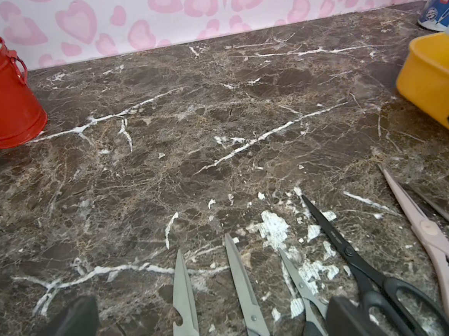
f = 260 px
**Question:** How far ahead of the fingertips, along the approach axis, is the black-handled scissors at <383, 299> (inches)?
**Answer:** 4 inches from the fingertips.

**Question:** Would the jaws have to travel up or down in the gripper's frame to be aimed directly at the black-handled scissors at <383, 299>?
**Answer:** You'd move down.

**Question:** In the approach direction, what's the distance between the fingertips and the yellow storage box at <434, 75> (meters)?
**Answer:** Roughly 0.31 meters ahead of the tips.

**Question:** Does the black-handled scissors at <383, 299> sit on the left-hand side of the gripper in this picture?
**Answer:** No

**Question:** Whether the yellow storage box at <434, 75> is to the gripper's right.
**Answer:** Yes

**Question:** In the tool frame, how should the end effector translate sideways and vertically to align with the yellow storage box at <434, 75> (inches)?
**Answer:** Go 12 inches right and 1 inch up.

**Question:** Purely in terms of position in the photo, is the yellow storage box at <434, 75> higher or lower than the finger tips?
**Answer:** In the photo, the yellow storage box at <434, 75> appears higher than the finger tips.

